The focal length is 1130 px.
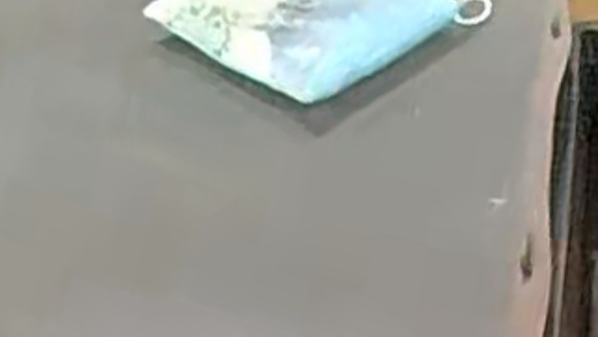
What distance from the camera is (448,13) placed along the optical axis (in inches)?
27.16

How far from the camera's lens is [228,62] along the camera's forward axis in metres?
0.689

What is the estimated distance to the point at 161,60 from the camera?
72.1 centimetres

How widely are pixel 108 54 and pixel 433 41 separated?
0.675 ft

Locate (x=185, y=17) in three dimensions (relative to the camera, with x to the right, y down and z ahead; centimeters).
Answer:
(-6.9, -9.3, 71.5)

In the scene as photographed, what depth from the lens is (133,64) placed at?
2.387 ft

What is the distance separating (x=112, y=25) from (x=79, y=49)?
0.026 meters

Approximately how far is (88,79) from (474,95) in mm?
246

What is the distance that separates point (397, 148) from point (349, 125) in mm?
35

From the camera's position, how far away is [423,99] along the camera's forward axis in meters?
0.675

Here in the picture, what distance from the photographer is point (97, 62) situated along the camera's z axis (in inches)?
29.06

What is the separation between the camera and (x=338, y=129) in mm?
683

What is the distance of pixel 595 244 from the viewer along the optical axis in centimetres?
75.5

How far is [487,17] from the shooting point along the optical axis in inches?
27.40

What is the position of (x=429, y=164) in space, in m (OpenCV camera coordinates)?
(0.080, -0.002, 0.694)

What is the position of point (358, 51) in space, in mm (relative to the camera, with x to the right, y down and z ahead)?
(34, -67, 647)
